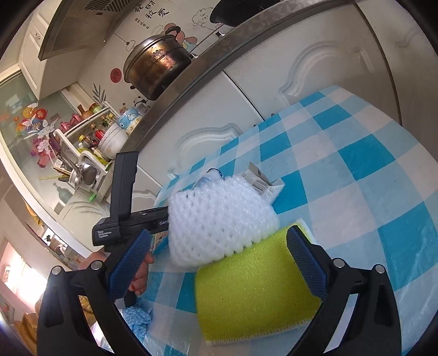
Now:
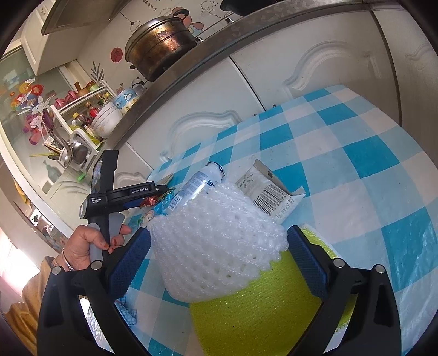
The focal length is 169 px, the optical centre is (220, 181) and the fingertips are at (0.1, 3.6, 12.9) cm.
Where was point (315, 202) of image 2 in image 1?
[313, 209]
